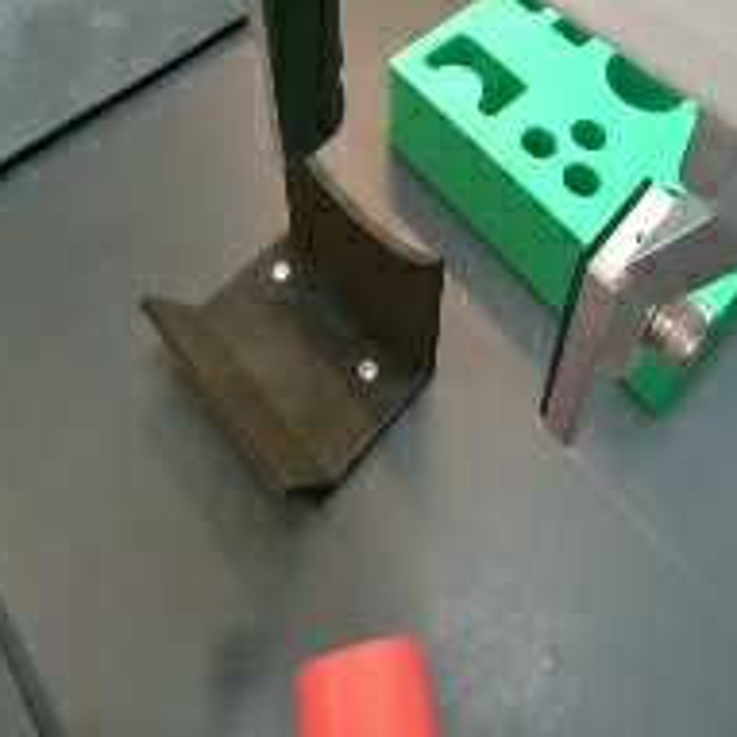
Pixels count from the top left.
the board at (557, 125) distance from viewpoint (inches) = 14
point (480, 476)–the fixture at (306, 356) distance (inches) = 4
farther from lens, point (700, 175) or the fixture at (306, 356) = fixture at (306, 356)
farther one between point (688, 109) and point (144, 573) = point (688, 109)
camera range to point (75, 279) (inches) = 15
